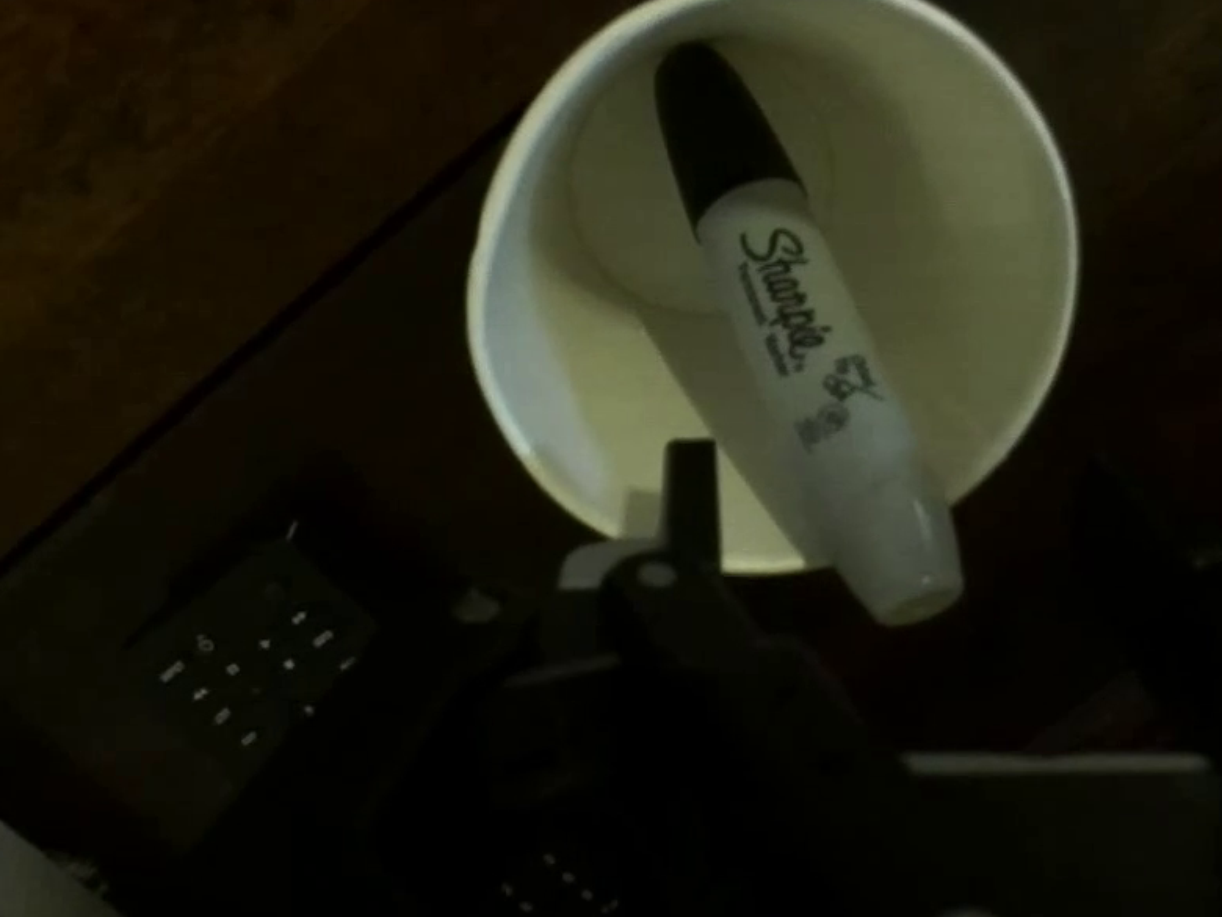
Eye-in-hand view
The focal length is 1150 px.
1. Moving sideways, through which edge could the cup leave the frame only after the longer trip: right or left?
left
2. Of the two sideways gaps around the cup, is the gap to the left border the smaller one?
no
